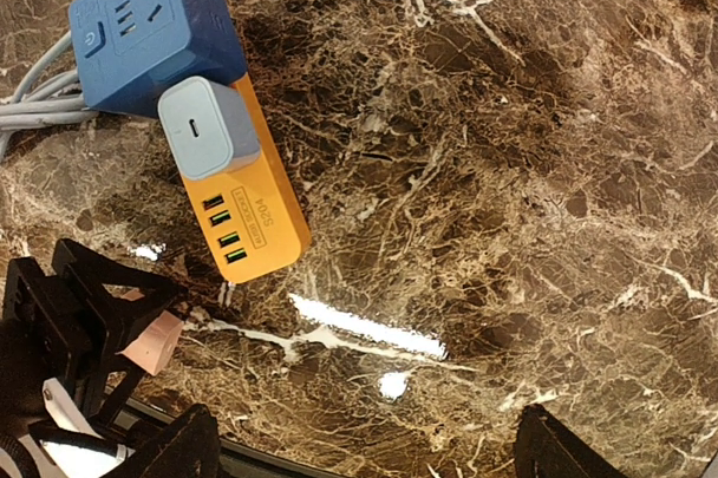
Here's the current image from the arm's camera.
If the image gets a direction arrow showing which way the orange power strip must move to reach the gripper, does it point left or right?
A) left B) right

B) right

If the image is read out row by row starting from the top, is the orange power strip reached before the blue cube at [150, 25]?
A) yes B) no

B) no

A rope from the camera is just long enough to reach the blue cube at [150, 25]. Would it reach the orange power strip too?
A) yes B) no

B) no

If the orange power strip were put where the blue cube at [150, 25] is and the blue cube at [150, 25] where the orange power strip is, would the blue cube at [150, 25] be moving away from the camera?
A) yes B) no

A) yes

